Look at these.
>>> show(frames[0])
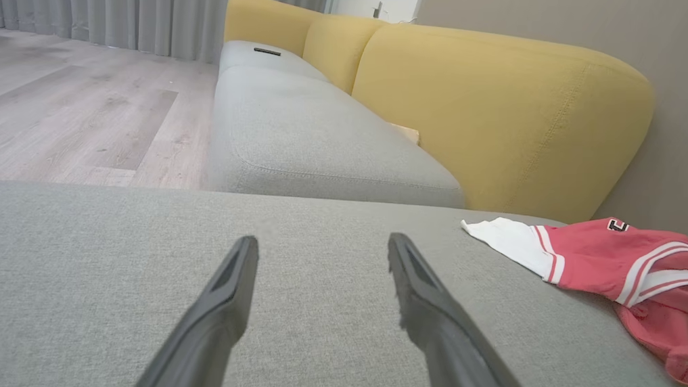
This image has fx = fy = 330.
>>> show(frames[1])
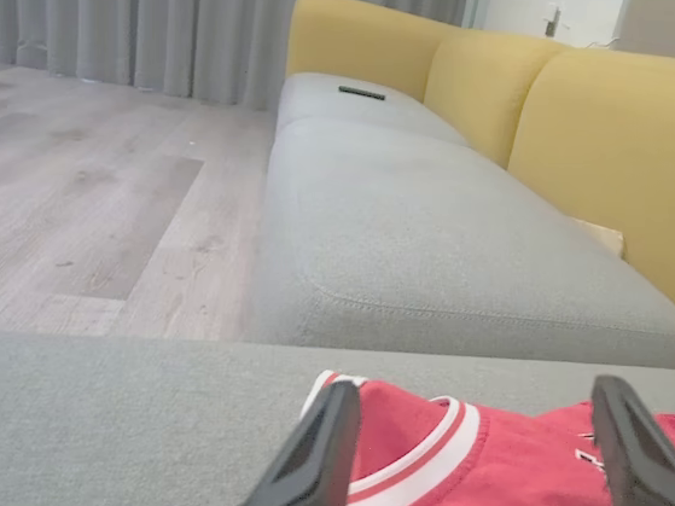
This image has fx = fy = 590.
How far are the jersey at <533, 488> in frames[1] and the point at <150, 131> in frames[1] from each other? 271.4 cm
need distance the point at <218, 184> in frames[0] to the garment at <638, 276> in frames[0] 64.3 cm
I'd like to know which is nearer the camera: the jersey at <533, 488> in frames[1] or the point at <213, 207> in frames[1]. The jersey at <533, 488> in frames[1]
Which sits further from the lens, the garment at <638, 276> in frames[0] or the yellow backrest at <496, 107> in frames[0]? The yellow backrest
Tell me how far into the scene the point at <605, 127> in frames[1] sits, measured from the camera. 116.1 cm
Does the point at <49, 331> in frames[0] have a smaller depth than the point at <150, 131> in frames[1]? Yes
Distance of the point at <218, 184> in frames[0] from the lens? 64.6 cm
